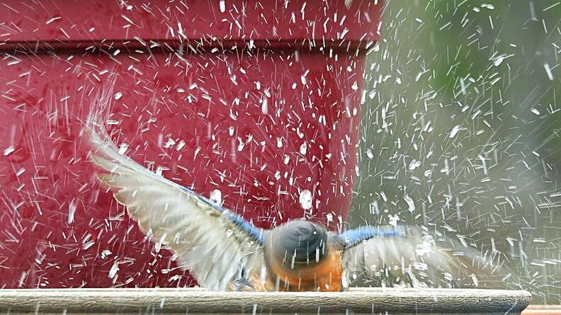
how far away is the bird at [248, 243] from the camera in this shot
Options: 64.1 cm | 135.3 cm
64.1 cm
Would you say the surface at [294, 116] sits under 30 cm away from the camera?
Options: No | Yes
No
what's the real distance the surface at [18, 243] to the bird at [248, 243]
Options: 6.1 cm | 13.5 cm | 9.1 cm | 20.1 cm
13.5 cm
